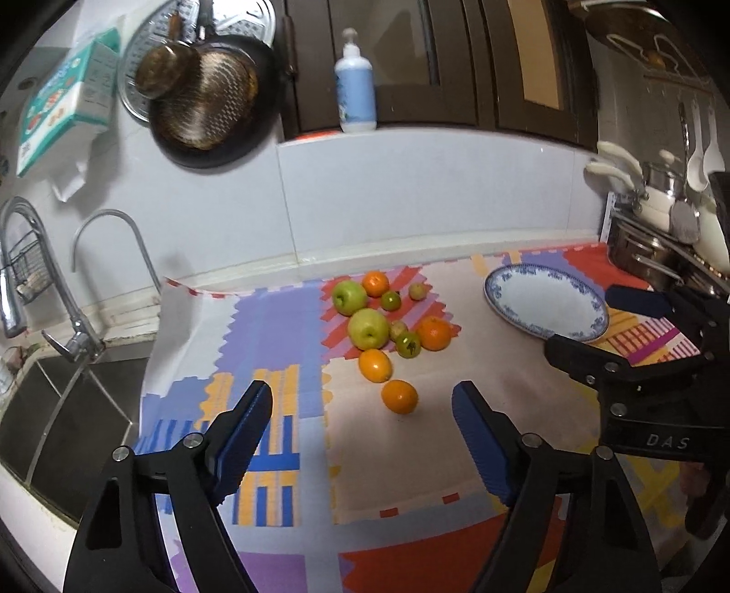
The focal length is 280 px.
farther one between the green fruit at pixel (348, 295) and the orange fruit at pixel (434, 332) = The green fruit.
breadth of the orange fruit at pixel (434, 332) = 1.6 inches.
